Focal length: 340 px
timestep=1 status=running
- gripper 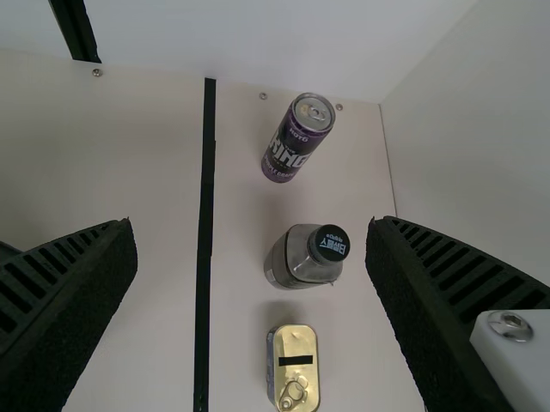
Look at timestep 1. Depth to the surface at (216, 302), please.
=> Somewhere near 44.2 centimetres.
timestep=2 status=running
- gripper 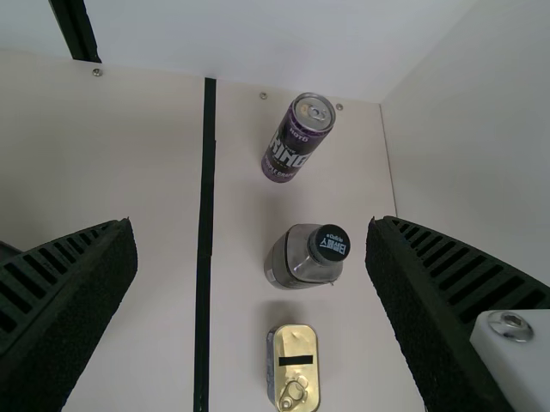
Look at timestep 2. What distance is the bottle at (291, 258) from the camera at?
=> Approximately 36.0 centimetres.
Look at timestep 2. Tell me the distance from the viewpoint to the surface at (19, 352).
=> About 6.0 centimetres.
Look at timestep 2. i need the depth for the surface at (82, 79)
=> About 49.3 centimetres.
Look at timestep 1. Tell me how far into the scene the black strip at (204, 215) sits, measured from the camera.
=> Looks like 47.6 centimetres.
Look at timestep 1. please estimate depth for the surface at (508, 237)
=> Looks like 37.6 centimetres.
